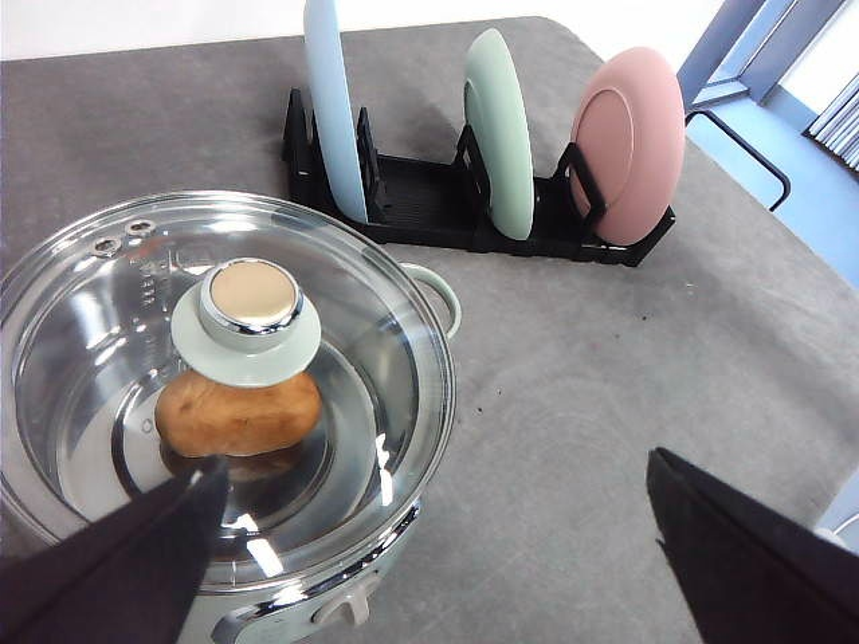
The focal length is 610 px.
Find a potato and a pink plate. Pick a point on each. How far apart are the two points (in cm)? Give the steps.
Potato: pixel (207, 416), depth ≈ 35.1 cm
Pink plate: pixel (627, 128), depth ≈ 59.8 cm
Gap in the image plane ≈ 39.7 cm
Depth gap = 59.8 − 35.1 = 24.7 cm
Distance = √(gap in the image plane² + depth gap²) = √(39.7² + 24.7²) = 46.8 cm
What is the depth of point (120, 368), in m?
0.392
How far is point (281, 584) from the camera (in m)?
0.280
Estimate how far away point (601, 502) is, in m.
0.519
